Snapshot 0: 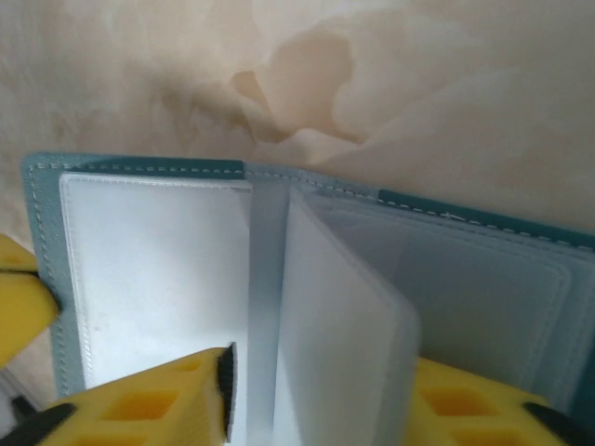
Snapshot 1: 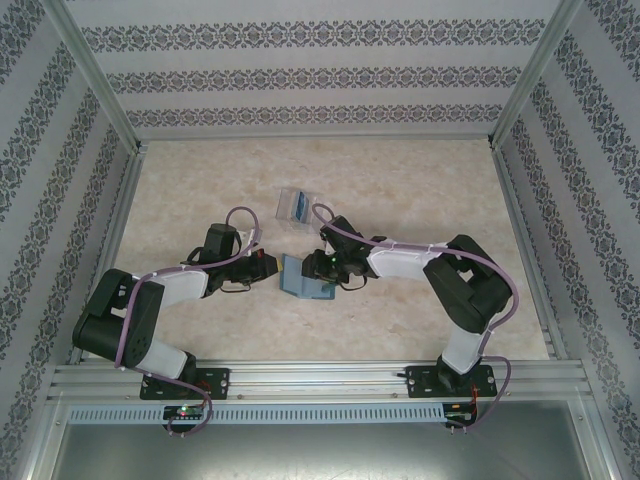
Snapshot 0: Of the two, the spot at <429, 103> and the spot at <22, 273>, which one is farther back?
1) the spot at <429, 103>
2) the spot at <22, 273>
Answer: 2
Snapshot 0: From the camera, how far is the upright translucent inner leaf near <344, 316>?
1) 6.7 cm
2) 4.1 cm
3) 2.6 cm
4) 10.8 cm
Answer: 1
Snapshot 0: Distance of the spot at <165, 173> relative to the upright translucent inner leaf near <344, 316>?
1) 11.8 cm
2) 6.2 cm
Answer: 2
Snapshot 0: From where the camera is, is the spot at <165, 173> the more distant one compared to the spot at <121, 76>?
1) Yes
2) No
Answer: 2
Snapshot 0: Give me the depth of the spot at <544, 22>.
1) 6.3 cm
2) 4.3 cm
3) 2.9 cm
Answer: 1
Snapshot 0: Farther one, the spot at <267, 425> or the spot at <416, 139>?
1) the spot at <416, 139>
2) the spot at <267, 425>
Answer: 2
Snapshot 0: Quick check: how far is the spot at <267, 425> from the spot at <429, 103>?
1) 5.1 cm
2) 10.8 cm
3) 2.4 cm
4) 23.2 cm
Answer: 2
